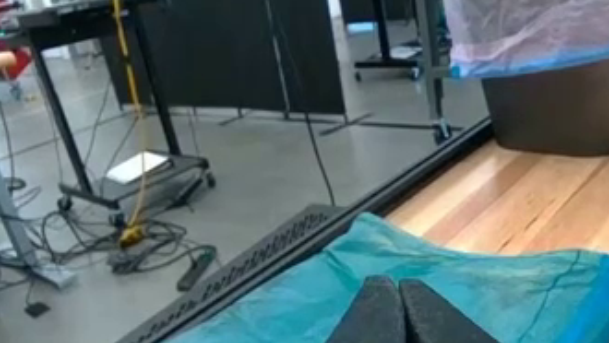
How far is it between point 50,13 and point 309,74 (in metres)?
1.43

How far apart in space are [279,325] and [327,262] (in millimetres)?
72

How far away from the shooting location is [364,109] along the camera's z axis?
371.5 centimetres

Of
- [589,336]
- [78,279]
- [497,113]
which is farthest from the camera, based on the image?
[78,279]

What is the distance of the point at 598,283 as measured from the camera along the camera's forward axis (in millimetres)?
322

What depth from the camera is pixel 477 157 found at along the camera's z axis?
65.8cm

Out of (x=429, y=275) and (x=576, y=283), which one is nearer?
(x=576, y=283)

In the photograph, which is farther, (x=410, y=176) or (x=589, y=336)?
(x=410, y=176)

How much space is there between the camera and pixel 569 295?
0.32 metres

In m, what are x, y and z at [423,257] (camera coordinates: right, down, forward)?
(0.083, 0.059, 0.406)

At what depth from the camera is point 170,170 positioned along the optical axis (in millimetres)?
3141

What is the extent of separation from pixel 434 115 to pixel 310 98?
897mm

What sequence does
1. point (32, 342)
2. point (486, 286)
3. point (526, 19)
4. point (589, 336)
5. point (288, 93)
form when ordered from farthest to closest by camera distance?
1. point (288, 93)
2. point (32, 342)
3. point (526, 19)
4. point (486, 286)
5. point (589, 336)

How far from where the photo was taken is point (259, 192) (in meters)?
2.87

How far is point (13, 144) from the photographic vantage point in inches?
148.12

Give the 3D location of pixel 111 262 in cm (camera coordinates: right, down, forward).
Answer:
(-79.4, 38.2, 253.3)

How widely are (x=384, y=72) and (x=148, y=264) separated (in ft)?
8.72

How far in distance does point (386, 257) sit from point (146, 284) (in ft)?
6.54

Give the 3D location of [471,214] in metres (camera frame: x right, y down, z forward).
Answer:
(0.150, 0.039, 0.525)

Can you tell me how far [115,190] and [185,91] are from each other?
1417mm

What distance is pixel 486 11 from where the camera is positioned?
1.874 ft

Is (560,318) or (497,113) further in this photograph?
(497,113)

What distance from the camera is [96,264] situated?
2.56 metres
